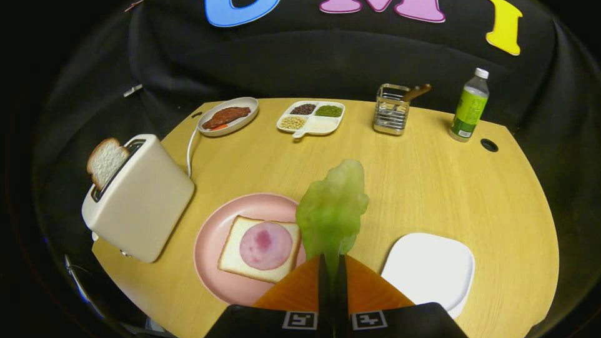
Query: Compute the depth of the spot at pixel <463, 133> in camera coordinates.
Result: Somewhere near 37.0 cm.
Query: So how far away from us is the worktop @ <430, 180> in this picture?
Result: I'd say 32.6 cm.
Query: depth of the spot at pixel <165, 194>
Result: That's 31.7 cm.
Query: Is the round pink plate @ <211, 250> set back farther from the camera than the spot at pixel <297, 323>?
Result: Yep.
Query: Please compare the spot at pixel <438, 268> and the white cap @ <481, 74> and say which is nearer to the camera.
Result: That's the spot at pixel <438, 268>.
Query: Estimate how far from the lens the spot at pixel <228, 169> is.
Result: Estimated at 44.2 cm.
